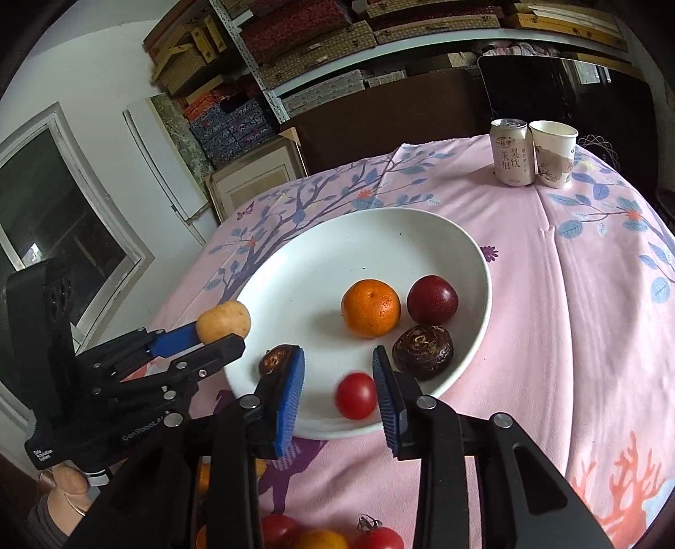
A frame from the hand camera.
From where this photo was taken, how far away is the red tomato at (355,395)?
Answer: It's 0.151 m away.
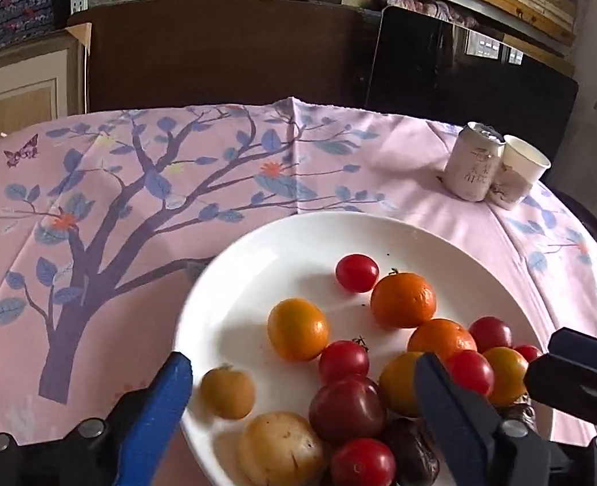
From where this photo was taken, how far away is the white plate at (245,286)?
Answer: It's 0.234 m away.
